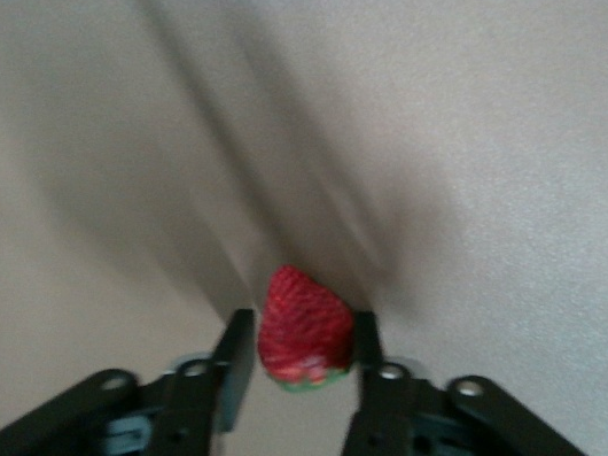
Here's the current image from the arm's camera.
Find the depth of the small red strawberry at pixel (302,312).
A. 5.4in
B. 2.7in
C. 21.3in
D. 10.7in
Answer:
A.
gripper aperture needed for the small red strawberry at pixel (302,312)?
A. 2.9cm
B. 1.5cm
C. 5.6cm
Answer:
A.
